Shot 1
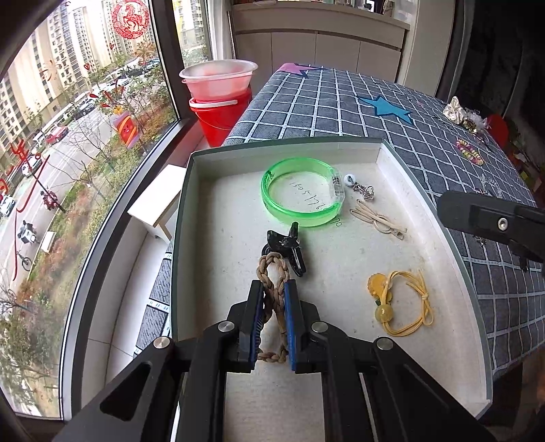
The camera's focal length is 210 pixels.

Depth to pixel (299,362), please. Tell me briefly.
The camera is separated from pixel (299,362) by 6.6 centimetres.
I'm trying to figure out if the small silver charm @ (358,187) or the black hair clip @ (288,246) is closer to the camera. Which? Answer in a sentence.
Comparing how far the small silver charm @ (358,187) and the black hair clip @ (288,246) are from the camera, the nearer is the black hair clip.
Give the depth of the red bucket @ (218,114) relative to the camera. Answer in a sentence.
In this image, the depth of the red bucket @ (218,114) is roughly 90.0 centimetres.
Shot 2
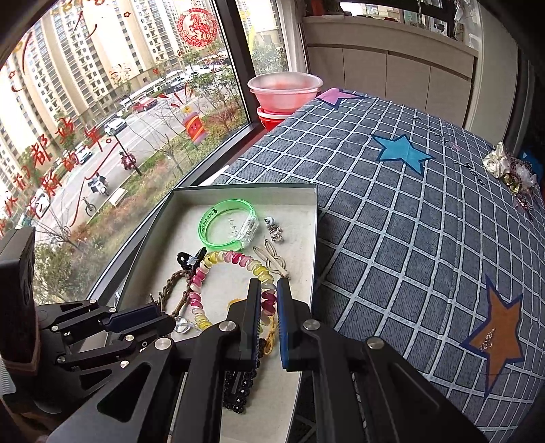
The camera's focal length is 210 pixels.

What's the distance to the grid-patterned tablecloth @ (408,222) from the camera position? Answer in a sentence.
The grid-patterned tablecloth @ (408,222) appears at a camera distance of 22.2 centimetres.
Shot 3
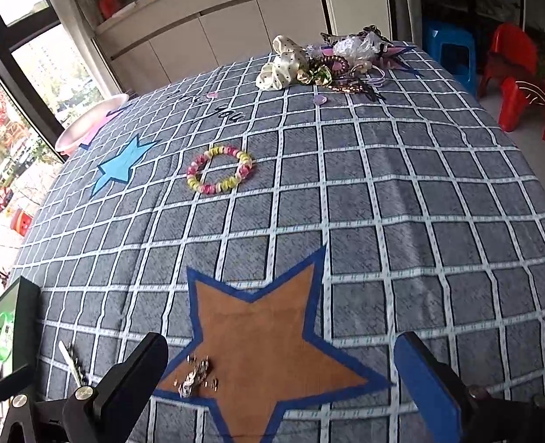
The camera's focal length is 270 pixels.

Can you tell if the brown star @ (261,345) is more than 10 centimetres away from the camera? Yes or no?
Yes
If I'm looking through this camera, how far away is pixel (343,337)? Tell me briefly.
The distance between the lens and pixel (343,337) is 14.5 centimetres.
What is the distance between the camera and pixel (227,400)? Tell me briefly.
The distance between the lens and pixel (227,400) is 13.6 centimetres.
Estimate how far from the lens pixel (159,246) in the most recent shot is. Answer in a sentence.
Seen from the camera, pixel (159,246) in the most recent shot lies at a depth of 22.7 centimetres.
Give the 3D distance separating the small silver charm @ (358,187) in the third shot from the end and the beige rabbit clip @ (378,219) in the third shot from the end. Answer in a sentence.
The direct distance between the small silver charm @ (358,187) in the third shot from the end and the beige rabbit clip @ (378,219) in the third shot from the end works out to 4.1 centimetres.
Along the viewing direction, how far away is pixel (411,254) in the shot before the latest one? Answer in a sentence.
The distance between the camera and pixel (411,254) in the shot before the latest one comes out to 19.8 centimetres.
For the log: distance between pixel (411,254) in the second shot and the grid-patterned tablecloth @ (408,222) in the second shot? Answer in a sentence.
Measured point to point, pixel (411,254) in the second shot and the grid-patterned tablecloth @ (408,222) in the second shot are 4.7 centimetres apart.
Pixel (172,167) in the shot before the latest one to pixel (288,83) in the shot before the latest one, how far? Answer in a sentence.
distance from pixel (172,167) in the shot before the latest one to pixel (288,83) in the shot before the latest one is roughly 82.9 centimetres
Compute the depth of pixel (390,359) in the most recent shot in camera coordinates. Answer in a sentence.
Relative to the camera, pixel (390,359) in the most recent shot sits at a depth of 12.9 centimetres.
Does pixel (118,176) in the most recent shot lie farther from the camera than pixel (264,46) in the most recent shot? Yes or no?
No
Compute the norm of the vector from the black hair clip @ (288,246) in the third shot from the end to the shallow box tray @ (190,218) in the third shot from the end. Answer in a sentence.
Going straight from the black hair clip @ (288,246) in the third shot from the end to the shallow box tray @ (190,218) in the third shot from the end covers 8.6 centimetres.
